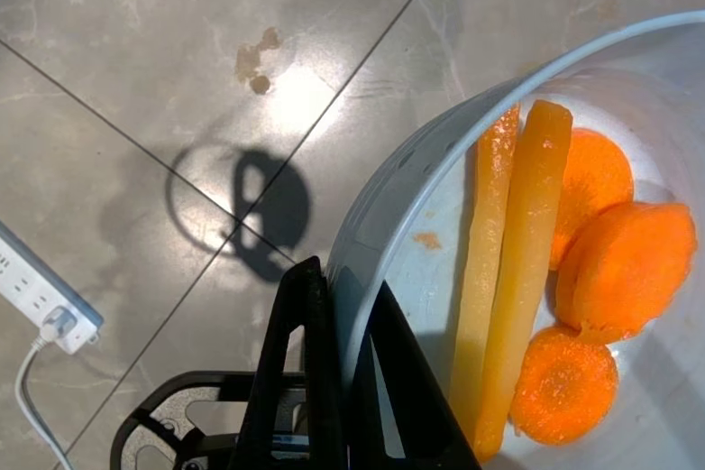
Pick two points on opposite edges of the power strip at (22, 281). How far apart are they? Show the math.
True size ≈ 6.3 cm
Opposite edges: (7, 299), (42, 261)
Size in the image = √((42 - 7)² + (299 - 261)²) = 52 px
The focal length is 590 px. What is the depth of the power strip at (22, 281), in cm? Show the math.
Distance from the camera = focal length × true size / size in the image = 590 × 6.3 / 52 = 71.5 cm
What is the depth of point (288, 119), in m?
0.707
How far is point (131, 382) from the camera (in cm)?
79.4
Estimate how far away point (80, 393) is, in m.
0.797
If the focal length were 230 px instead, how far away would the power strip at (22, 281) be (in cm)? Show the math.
Distance from the camera = focal length × true size / size in the image = 230 × 6.3 / 52 = 27.9 cm
